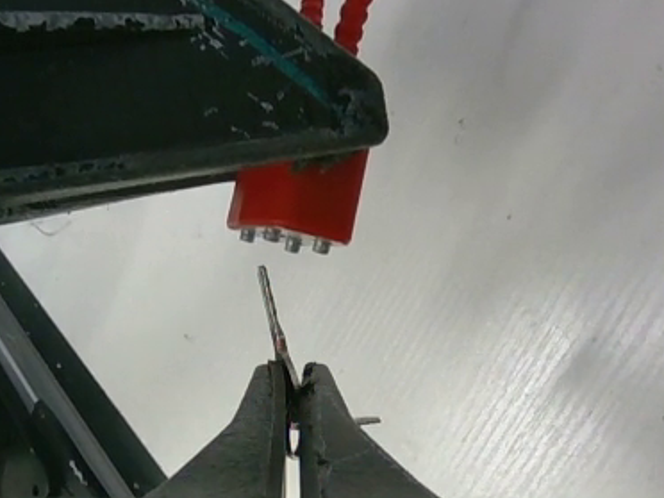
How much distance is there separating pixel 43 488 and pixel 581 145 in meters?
0.302

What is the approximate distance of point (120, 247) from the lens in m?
0.338

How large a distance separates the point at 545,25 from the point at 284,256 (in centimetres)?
12.0

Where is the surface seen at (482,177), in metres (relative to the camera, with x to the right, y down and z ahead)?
(0.046, -0.022, 0.217)

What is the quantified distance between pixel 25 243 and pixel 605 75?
1.078 feet

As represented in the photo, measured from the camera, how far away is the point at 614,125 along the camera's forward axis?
194 mm

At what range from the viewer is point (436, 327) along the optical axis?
8.74 inches

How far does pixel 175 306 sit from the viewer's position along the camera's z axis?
307 millimetres

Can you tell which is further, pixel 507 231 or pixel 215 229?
pixel 215 229

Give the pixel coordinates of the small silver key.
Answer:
(273, 315)

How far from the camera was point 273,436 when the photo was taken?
99mm

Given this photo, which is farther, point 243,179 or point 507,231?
point 507,231

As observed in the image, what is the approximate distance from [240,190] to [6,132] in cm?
4.8

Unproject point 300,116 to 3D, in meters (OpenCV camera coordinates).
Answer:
(-0.005, -0.022, 0.119)

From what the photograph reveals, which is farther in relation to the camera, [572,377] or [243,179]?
[572,377]

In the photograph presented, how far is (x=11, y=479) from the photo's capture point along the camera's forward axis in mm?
366

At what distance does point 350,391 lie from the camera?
24.1 cm

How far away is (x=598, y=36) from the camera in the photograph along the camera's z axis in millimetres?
199
